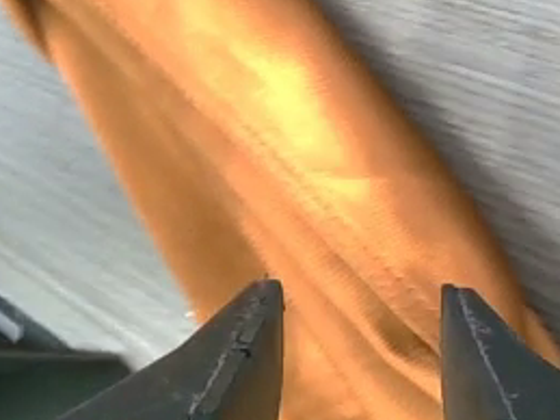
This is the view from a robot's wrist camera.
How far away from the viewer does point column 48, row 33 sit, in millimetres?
285 mm.

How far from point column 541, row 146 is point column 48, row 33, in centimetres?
17.1 cm.

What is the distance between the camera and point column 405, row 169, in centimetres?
19.8 cm.

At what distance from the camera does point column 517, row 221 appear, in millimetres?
202 mm.

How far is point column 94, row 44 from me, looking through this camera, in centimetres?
27.1 cm.

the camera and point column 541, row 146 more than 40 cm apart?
Nope.

